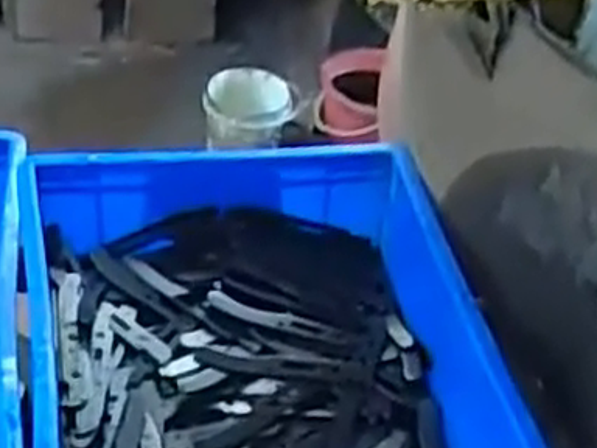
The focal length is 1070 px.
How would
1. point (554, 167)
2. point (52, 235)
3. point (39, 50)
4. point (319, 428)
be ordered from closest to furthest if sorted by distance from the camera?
point (554, 167), point (319, 428), point (52, 235), point (39, 50)

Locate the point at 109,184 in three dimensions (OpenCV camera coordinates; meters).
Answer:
(-0.147, -0.031, 0.829)

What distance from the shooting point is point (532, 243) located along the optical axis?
71.9cm

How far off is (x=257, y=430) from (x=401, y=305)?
0.153 meters

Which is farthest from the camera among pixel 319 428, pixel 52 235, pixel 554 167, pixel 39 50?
pixel 39 50

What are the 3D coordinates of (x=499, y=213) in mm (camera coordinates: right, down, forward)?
(135, -8, 747)

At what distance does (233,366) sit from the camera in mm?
765

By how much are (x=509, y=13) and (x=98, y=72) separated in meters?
1.793

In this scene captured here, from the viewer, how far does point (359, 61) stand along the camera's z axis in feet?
6.818

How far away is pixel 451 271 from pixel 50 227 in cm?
30.8

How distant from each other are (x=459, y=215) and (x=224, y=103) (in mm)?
1207

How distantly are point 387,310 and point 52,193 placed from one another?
275 mm

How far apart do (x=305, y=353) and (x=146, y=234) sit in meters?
0.167

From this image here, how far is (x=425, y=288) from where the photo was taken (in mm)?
797

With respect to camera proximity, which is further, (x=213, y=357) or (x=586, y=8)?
(x=213, y=357)

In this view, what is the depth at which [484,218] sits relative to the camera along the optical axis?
0.767 metres

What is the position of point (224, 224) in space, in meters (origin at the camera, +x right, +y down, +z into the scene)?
(-0.059, 0.001, 0.858)

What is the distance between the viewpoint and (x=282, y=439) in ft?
2.429

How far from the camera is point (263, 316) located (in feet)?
2.618

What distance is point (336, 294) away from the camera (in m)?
0.832

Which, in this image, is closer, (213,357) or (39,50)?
(213,357)

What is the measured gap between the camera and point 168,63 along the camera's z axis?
2.374 m

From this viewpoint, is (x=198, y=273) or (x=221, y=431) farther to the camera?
(x=198, y=273)
